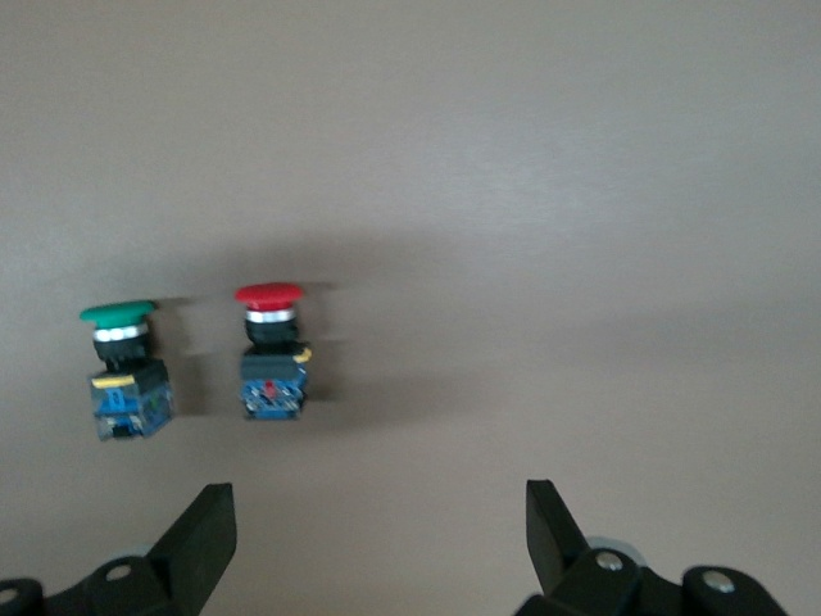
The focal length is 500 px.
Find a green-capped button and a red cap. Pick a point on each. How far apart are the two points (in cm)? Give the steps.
Green-capped button: pixel (130, 313), depth ≈ 28.9 cm
Red cap: pixel (275, 295), depth ≈ 28.8 cm
Gap in the image plane ≈ 8.7 cm
Depth gap = 28.9 − 28.8 = 0.1 cm
Distance = √(gap in the image plane² + depth gap²) = √(8.7² + 0.1²) = 8.7 cm
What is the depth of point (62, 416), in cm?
32.5
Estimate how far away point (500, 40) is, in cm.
28.8
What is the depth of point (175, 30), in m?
0.287
